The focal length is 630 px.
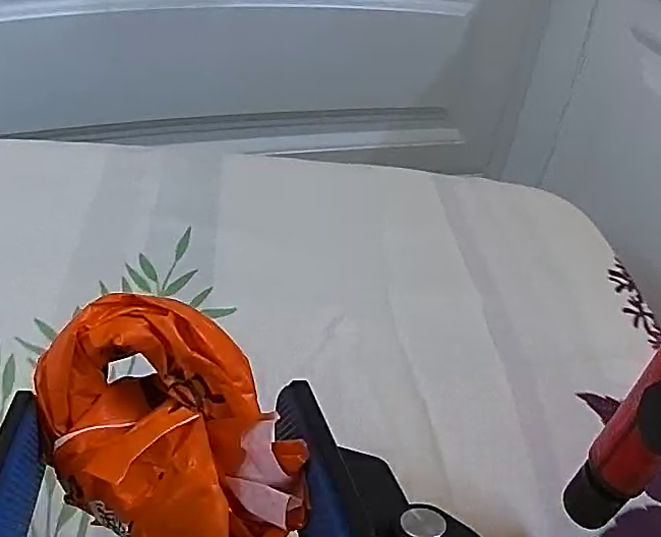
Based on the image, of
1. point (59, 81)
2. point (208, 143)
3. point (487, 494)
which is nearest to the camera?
point (487, 494)

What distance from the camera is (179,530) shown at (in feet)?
0.302

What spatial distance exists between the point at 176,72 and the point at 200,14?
6.0 centimetres

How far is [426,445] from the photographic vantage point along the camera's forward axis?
0.215 meters

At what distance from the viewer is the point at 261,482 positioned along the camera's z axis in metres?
0.099

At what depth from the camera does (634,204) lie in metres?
0.628

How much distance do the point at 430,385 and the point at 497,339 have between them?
47 mm

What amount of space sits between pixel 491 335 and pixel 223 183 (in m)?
0.155

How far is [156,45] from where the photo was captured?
1.687 feet

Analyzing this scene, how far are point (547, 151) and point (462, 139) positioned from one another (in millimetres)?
111

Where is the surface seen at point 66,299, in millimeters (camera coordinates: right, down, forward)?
(-105, 13, 234)

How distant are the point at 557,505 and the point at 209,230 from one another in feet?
0.634

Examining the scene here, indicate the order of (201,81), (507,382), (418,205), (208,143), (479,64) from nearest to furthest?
(507,382) < (418,205) < (201,81) < (208,143) < (479,64)

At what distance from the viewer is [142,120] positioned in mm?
555

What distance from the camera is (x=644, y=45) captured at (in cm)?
57.1

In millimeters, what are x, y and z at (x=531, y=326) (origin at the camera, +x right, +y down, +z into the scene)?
(94, 26, 277)

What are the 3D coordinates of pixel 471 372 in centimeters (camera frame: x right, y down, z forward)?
(5.9, 4.1, 24.8)

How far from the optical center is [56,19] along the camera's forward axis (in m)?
0.458

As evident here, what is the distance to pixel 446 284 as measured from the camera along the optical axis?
0.288 m

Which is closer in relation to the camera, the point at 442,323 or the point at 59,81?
the point at 442,323

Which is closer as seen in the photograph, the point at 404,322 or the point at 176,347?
the point at 176,347

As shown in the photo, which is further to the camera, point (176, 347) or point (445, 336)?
point (445, 336)

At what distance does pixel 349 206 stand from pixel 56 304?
15.7cm
